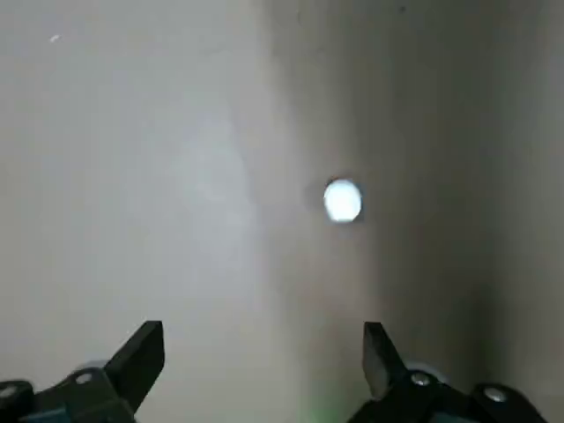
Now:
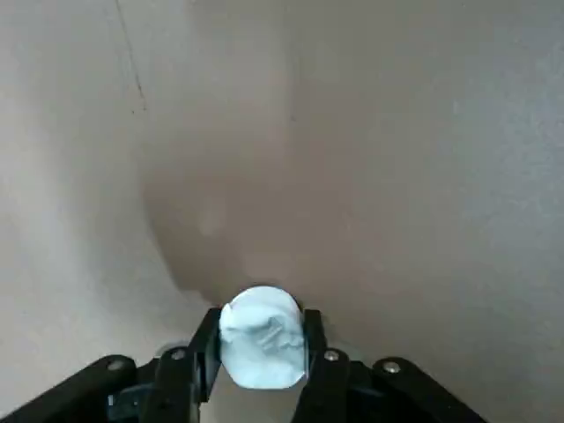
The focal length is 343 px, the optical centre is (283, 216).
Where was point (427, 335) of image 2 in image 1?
[408, 201]
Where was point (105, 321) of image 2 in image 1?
[275, 199]
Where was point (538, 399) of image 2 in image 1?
[457, 230]
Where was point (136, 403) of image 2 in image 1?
on the gripper
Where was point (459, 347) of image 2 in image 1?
[421, 207]
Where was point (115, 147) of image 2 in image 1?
[287, 127]
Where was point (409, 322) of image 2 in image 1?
[400, 196]
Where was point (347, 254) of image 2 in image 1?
[374, 166]
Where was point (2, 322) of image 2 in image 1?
[233, 201]
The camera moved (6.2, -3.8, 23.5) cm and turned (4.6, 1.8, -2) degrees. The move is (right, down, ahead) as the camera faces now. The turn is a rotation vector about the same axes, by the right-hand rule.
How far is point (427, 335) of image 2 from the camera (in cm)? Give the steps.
Same point in image 1: (408, 201)
Lens distortion: small
Corrected for the turn = (408, 201) rotated by (-4.6, -1.8, 2) degrees = (396, 233)
Parallax in y = 233 - 335 = -102 px
Pixels from centre = 233 - 216 = 17 px
Depth = (focal length * move down - pixels from centre * move ahead) / parallax = (343 * (-3.8) - 17 * 23.5) / (-102) = (-1303.4 - 399.5) / (-102) = -1702.9 / (-102) = 16.7 cm
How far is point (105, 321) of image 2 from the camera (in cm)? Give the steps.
Same point in image 1: (275, 199)
Lens distortion: small
Corrected for the turn = (275, 199) rotated by (-4.6, -1.8, 2) degrees = (264, 226)
Parallax in x = 264 - 105 = 159 px
Pixels from centre = 264 - 283 = -19 px
Depth = (focal length * move right - pixels from centre * move ahead) / parallax = (343 * 6.2 - (-19) * 23.5) / 159 = (2126.6 - (-446.5)) / 159 = 2573.1 / 159 = 16.2 cm
